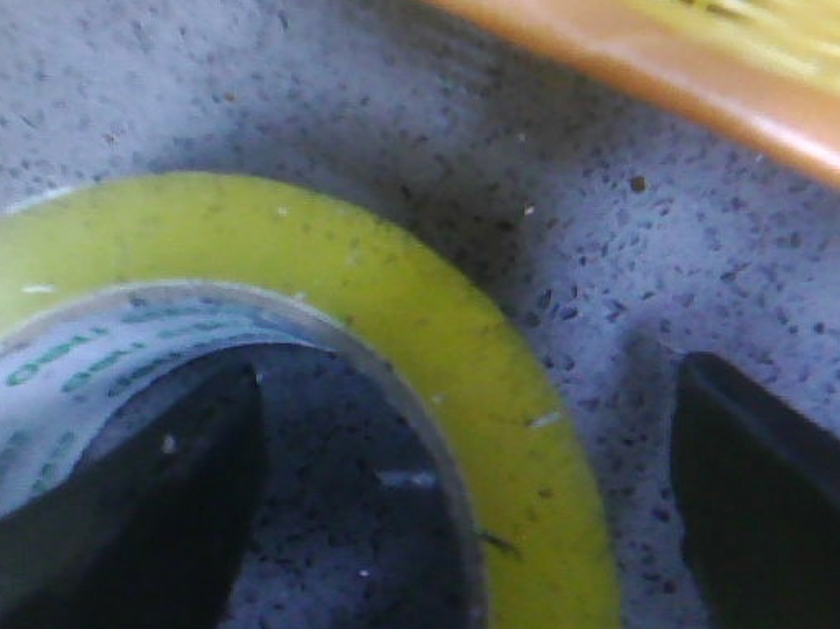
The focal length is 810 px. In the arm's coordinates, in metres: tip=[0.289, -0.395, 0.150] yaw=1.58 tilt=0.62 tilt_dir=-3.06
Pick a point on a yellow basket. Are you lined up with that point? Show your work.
Yellow basket: pixel (793, 5)
Where the gripper would land if lowered vertically: (460, 453)
Error right in the picture ≈ 0.049 m
Error up in the picture ≈ 0.068 m
Picture right, in the arm's axes = (cos(yaw), sin(yaw)) = (cos(1.58), sin(1.58)) = (-0.009, 1.000)
Picture up, in the arm's axes = (-sin(yaw), cos(yaw)) = (-1.000, -0.009)
Move = error right × picture right + error up × picture up = 0.049 × (-0.009, 1.000) + 0.068 × (-1.000, -0.009) = (-0.068, 0.048) m
Target = tip + move = (0.289, -0.395) + (-0.068, 0.048) = (0.221, -0.347) m
Distance to move = √((-0.068)² + 0.048²) = 0.083 m
Lined up (within 0.02 m)? 0.083 ≥ 0.02, so no
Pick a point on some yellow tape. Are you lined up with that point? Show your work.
Yellow tape: pixel (267, 235)
Where the gripper would land if lowered vertically: (460, 453)
Error right in the picture ≈ -0.024 m
Error up in the picture ≈ 0.025 m
Picture right, in the arm's axes = (cos(yaw), sin(yaw)) = (cos(1.58), sin(1.58)) = (-0.009, 1.000)
Picture up, in the arm's axes = (-sin(yaw), cos(yaw)) = (-1.000, -0.009)
Move = error right × picture right + error up × picture up = -0.024 × (-0.009, 1.000) + 0.025 × (-1.000, -0.009) = (-0.025, -0.024) m
Target = tip + move = (0.289, -0.395) + (-0.025, -0.024) = (0.264, -0.419) m
Distance to move = √((-0.025)² + (-0.024)²) = 0.035 m
Lined up (within 0.02 m)? 0.035 ≥ 0.02, so no
